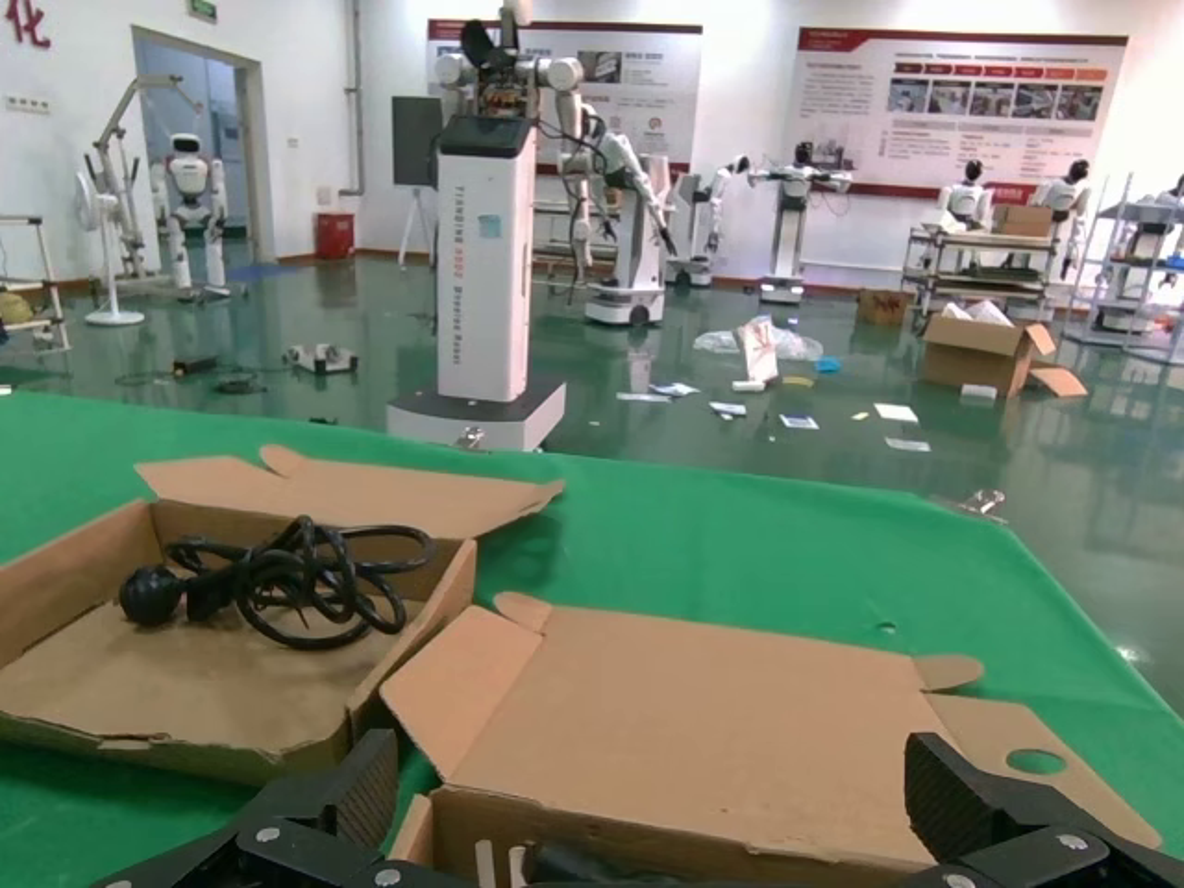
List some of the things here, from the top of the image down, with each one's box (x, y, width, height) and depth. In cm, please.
- white humanoid robot: [387, 0, 199, 450]; 268.2 cm
- wall poster: [426, 20, 277, 150]; 629.2 cm
- wall poster: [788, 28, 339, 176]; 610.9 cm
- white humanoid robot: [562, 122, 113, 204]; 520.0 cm
- white humanoid robot: [152, 133, 77, 163]; 518.7 cm
- white humanoid robot: [747, 142, 106, 163]; 651.6 cm
- white humanoid robot: [668, 155, 83, 134]; 654.0 cm
- white humanoid robot: [921, 159, 72, 111]; 588.6 cm
- white humanoid robot: [1029, 159, 63, 120]; 577.0 cm
- white standing fan: [76, 172, 68, 154]; 488.5 cm
- red box: [314, 213, 41, 46]; 676.1 cm
- open brown cardboard box: [923, 314, 165, 84]; 437.6 cm
- clear plastic bag: [694, 327, 129, 36]; 484.9 cm
- open brown cardboard box: [0, 446, 562, 338]; 40.1 cm
- black coiled cable: [120, 516, 315, 135]; 41.6 cm
- open brown cardboard box: [381, 594, 777, 294]; 34.4 cm

